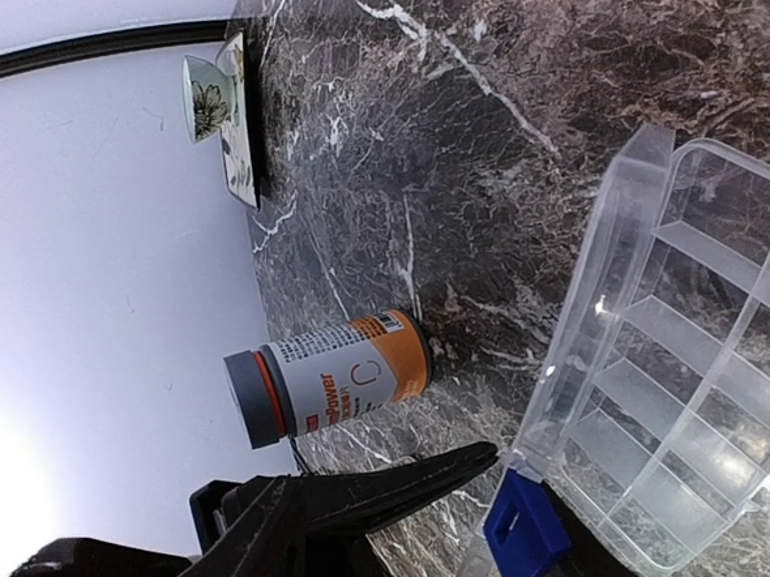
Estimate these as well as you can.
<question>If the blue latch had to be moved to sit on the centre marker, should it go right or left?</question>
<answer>left</answer>
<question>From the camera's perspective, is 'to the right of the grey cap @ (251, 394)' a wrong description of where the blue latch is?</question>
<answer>no</answer>
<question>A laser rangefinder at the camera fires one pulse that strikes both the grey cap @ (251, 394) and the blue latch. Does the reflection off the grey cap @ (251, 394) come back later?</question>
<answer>yes</answer>
